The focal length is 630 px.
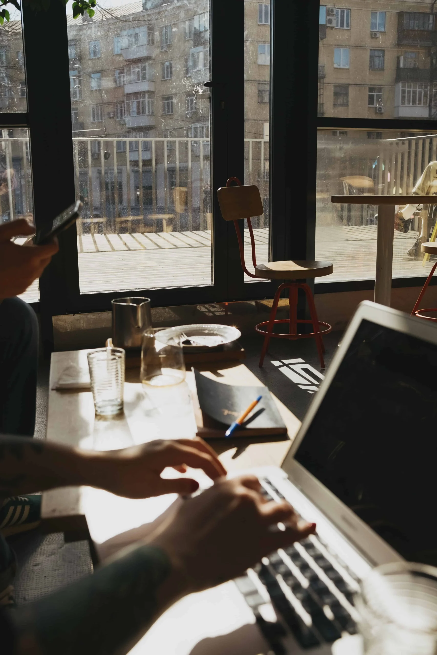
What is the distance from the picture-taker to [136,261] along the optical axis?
3.78 m

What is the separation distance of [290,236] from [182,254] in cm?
68

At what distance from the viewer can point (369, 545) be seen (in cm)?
63

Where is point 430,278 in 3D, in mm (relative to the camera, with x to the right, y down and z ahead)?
(1321, -306, 3922)

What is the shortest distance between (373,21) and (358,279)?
1.59 metres

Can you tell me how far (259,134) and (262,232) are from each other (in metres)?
0.59

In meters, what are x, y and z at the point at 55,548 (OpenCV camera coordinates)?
(-0.46, 0.62, 1.76)

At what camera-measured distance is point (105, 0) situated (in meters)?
3.43

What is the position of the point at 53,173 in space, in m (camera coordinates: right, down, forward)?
(-0.89, -0.83, 3.41)

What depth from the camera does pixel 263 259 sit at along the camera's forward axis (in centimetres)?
397

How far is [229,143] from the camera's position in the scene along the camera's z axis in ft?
12.2

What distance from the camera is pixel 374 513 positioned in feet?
2.09

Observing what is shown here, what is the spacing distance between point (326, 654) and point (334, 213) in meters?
3.70

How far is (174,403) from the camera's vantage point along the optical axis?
1.17 m

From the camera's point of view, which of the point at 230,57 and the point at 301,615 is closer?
the point at 301,615

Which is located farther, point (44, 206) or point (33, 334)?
point (44, 206)

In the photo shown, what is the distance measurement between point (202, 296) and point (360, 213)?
1.20 metres

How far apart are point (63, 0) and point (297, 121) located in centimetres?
161

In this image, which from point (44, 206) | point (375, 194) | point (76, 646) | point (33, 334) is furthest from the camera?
point (375, 194)

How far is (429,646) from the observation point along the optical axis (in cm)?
36

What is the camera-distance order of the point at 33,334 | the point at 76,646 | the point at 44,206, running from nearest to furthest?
1. the point at 76,646
2. the point at 33,334
3. the point at 44,206

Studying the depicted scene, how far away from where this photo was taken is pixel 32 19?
3.21m
